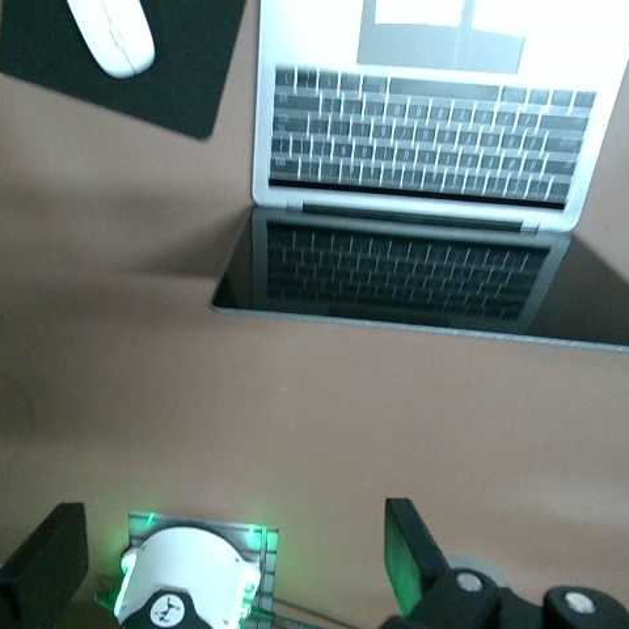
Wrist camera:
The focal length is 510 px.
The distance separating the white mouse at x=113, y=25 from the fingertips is 0.419 m.
